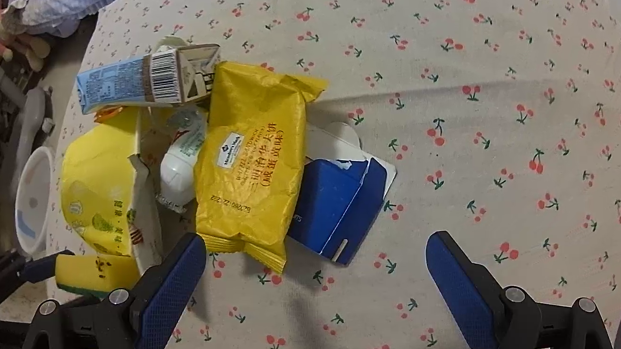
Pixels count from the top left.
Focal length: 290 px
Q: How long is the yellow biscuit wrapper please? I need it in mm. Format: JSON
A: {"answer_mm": 107}
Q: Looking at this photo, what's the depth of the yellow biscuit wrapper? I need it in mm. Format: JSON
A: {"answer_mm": 164}
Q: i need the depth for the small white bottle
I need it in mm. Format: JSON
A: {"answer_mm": 184}
